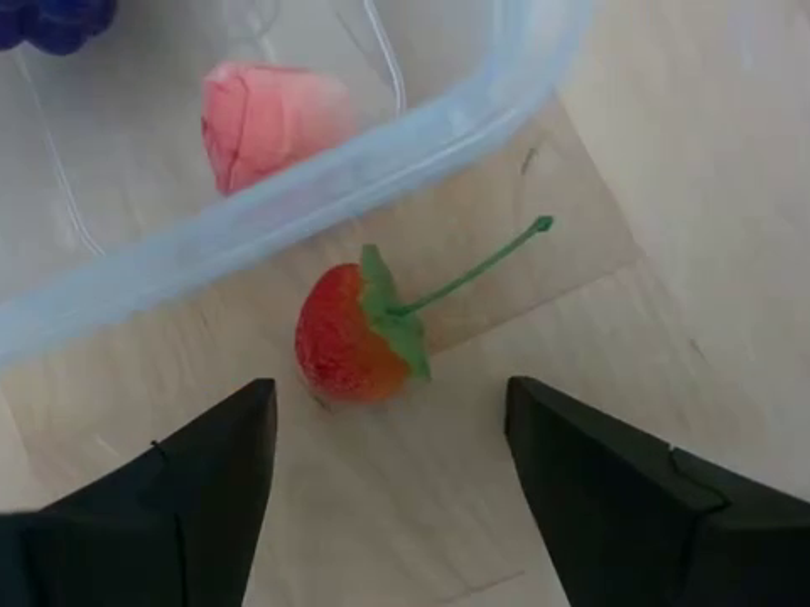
**Test item: indicate whether the green stem is located left or right of the gripper.**
Right, I think.

**Before grasping the small red fruit, what lateral and vertical alignment move is needed? Give it in centimeters.**
0.7 centimeters to the left and 1.6 centimeters up, then it's aligned.

**how far in front of the tool tip is the green stem, along the approach
Give it in centimeters.**
Around 1.0 centimeters forward.

